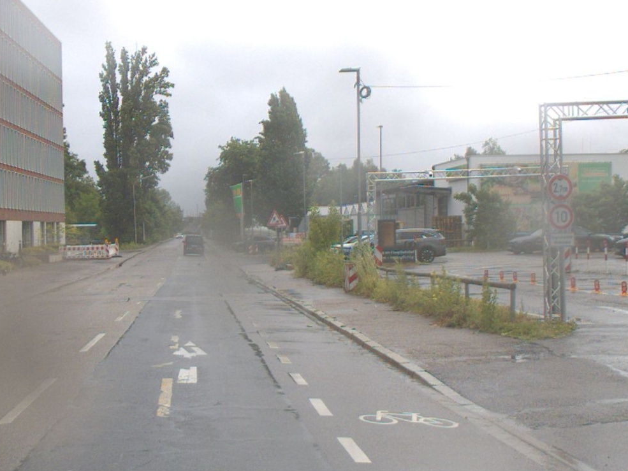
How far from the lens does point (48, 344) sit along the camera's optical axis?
48.5ft

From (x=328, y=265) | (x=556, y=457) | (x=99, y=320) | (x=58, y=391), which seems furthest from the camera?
(x=328, y=265)

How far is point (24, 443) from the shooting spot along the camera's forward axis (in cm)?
718

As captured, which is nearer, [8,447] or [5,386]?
[8,447]

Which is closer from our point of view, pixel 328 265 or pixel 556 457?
pixel 556 457

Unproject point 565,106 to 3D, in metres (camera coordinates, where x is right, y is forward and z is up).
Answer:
(4.16, 17.60, 2.04)

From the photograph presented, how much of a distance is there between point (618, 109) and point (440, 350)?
616 centimetres

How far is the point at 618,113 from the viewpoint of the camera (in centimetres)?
1747

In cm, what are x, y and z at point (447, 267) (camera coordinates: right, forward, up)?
(263, 2076, -60)

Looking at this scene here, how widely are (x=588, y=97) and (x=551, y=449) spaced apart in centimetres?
1008

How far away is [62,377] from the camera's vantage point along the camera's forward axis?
10.9m

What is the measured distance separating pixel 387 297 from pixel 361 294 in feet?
9.45

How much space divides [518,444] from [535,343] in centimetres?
668

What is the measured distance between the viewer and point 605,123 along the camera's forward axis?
17199 millimetres

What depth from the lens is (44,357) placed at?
12.9 meters

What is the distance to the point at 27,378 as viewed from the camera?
1097cm

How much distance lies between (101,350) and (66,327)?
416 centimetres

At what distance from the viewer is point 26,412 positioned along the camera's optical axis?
8.56m

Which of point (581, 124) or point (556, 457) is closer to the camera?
point (556, 457)

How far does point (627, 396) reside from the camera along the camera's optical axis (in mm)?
10060

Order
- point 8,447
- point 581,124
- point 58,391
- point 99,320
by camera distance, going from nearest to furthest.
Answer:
point 8,447, point 58,391, point 581,124, point 99,320

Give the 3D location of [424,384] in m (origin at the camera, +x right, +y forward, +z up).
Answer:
(1.22, 11.59, -1.57)

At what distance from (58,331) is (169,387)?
7.52 meters
